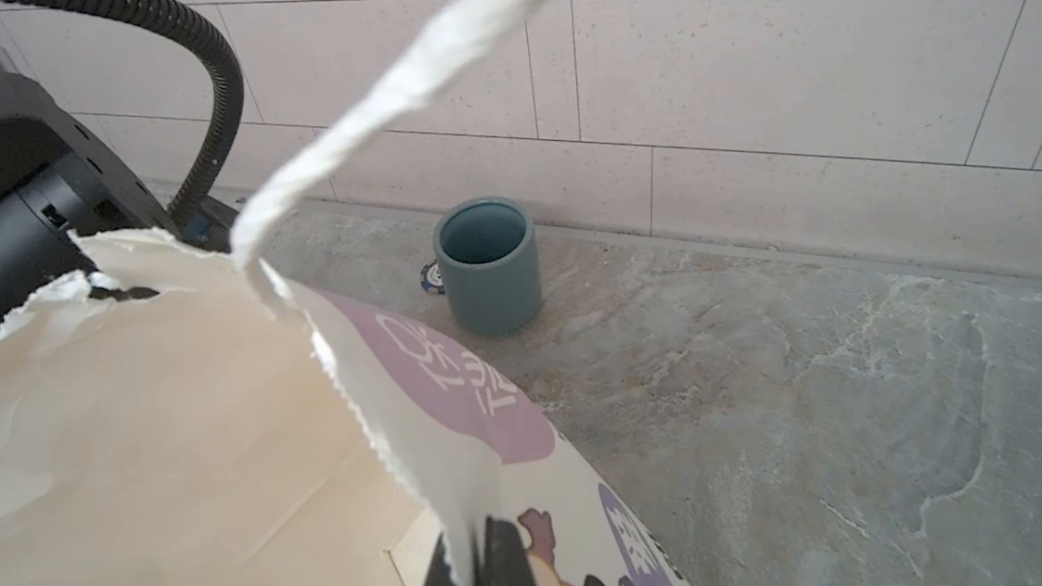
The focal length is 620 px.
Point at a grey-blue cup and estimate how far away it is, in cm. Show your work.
Location: (488, 269)
Edge pixels: (441, 273), (536, 260)
Size in pixels = √((536 - 441)² + (273 - 260)²) = 96 px
Actual size ≈ 7.0 cm
Depth = focal length · actual size / size in pixels = 620 · 7.0 / 96 = 45.2 cm
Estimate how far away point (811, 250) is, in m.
0.518
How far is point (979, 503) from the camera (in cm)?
34.4
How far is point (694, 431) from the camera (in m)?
0.402
